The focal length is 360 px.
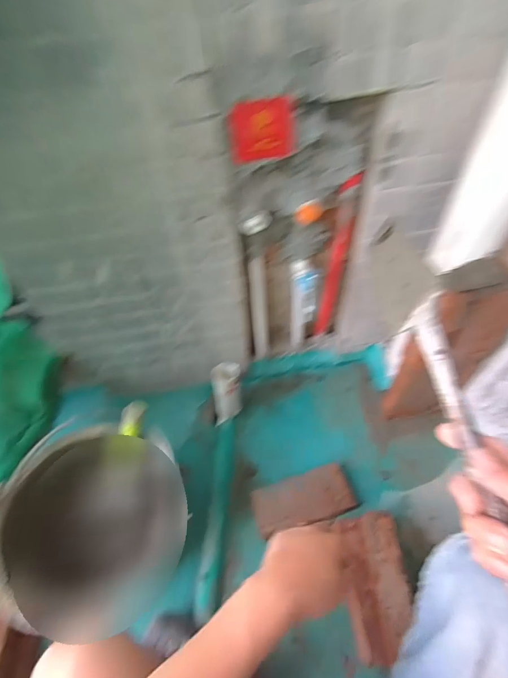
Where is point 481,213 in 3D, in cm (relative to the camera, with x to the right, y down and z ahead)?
(34.4, -19.0, 54.9)

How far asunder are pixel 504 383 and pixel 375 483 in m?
0.356

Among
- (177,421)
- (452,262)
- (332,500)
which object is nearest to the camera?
(452,262)

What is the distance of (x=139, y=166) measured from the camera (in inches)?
20.61

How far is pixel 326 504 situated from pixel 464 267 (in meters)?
0.552

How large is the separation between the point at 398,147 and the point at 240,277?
1.119ft

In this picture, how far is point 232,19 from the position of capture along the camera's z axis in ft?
1.351

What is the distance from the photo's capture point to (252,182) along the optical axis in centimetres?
56.9

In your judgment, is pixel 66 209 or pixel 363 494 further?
pixel 363 494

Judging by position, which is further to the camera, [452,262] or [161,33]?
[452,262]

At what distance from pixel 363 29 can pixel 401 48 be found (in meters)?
0.060

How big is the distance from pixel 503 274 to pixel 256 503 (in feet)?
2.122

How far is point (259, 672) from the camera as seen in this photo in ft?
2.124

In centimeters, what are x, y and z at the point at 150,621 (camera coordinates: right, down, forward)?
(-19.5, 53.6, 68.7)

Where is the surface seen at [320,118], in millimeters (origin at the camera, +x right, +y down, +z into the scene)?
(96, -315, 518)

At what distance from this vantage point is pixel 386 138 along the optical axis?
0.558 metres

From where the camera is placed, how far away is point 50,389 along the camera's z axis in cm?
78.2

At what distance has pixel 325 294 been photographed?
0.844m

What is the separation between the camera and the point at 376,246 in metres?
0.408

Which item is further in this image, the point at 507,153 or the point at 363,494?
the point at 363,494

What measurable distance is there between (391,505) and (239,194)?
2.314 feet

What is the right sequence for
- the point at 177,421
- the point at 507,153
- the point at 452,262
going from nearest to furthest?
the point at 507,153 < the point at 452,262 < the point at 177,421

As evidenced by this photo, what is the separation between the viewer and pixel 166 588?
2.376 ft
